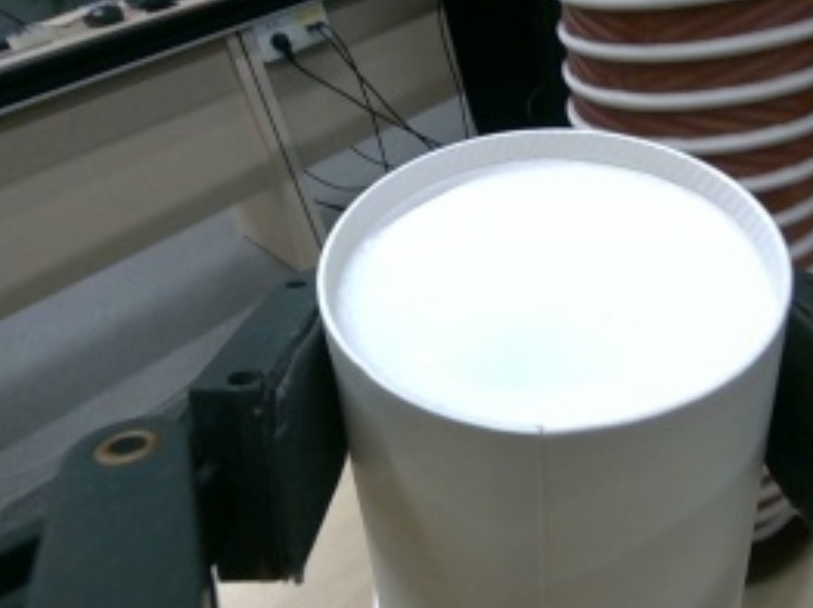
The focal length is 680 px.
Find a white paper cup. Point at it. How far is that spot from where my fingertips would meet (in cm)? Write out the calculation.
Where the fingertips would meet: at (553, 306), depth ~ 11.4 cm
White paper cup: at (563, 510), depth ~ 6.9 cm
Ahead = object depth - fingertip depth = 6.9 - 11.4 = -4.5 cm
Right of the fingertips ~ -0.3 cm
Down from the fingertips ~ 1.8 cm
Distance = sqrt(ahead**2 + right**2 + down**2) = sqrt((-4.5)**2 + (-0.3)**2 + 1.8**2) = 4.9 cm
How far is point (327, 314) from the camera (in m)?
0.077
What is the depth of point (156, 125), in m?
1.362
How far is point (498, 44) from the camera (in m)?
1.378
